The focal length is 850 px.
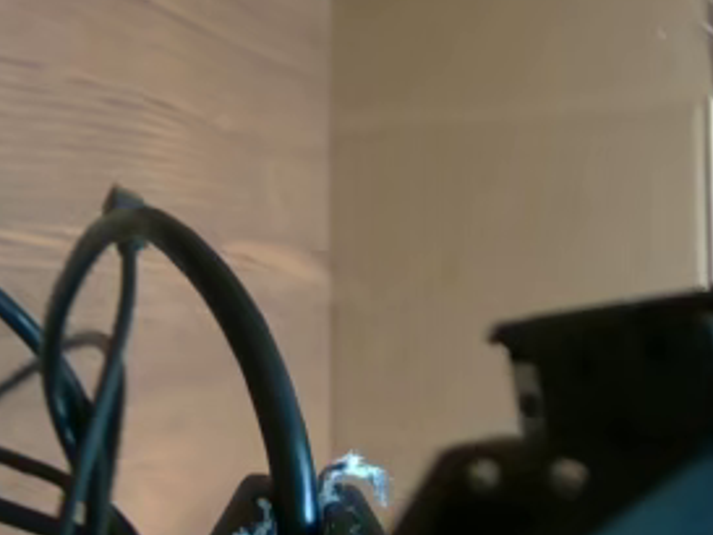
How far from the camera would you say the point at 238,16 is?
0.87m

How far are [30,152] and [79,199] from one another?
60 millimetres

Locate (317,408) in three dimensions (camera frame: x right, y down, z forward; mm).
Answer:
(-49, 168, 1030)

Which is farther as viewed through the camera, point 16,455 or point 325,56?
point 325,56

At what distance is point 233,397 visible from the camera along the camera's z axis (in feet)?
2.80

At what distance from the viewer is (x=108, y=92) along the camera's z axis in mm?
679

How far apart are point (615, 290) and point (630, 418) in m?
0.80

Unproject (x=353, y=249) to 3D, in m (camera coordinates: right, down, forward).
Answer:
(-0.005, -0.024, 1.062)

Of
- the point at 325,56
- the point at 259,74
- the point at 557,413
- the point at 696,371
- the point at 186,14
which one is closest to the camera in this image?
the point at 696,371

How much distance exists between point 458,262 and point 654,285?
21.7 centimetres

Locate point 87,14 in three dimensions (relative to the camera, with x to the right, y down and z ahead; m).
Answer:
(-0.215, -0.202, 0.655)

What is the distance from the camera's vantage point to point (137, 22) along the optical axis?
0.71 meters

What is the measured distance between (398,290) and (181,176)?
1.170ft

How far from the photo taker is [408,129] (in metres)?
1.04

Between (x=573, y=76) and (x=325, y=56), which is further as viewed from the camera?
(x=325, y=56)

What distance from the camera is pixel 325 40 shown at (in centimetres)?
105.5

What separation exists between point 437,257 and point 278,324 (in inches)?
8.35

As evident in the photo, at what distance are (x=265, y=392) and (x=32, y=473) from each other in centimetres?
56.1

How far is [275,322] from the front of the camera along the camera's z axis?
93.6 centimetres

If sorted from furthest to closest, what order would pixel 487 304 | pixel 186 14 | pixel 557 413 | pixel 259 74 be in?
pixel 487 304
pixel 259 74
pixel 186 14
pixel 557 413

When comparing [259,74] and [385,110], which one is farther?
[385,110]

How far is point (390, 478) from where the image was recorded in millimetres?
1032

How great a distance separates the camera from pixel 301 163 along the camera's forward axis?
998 millimetres
